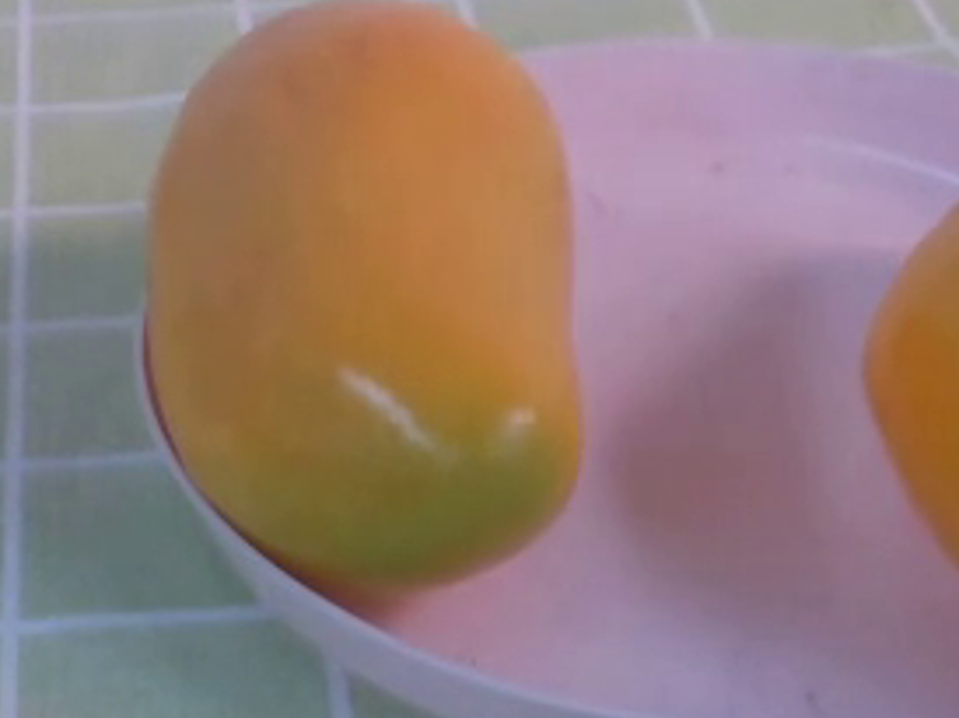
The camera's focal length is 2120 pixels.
Question: will need to grip the mango near (365, 278), how wide is it
a. 12.4cm b. 25.0cm c. 6.2cm
Answer: c

Question: If I'm looking through this camera, how far away is the mango near (365, 278)?
a. 7.4cm b. 11.6cm c. 18.2cm d. 28.4cm
Answer: d

Question: i need the depth for the pink plate near (733, 558)
a. 32.4cm b. 142.9cm c. 300.2cm d. 68.0cm
Answer: a

